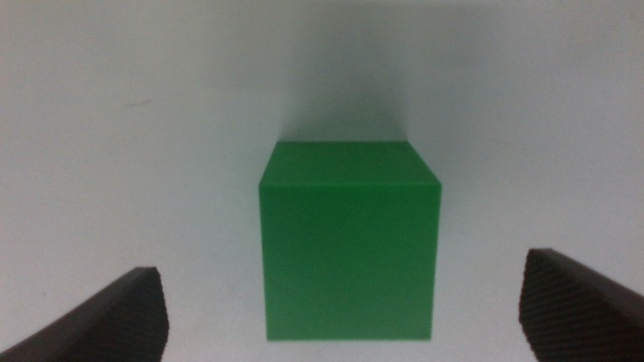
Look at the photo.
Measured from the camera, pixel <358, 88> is 16.3 centimeters away.
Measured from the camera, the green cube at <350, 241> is 13.2 centimeters away.
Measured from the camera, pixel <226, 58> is 16.0 centimeters away.
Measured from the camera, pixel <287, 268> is 13.4 centimeters away.
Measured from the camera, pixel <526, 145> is 16.9 centimeters away.
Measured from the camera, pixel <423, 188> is 12.9 centimeters away.
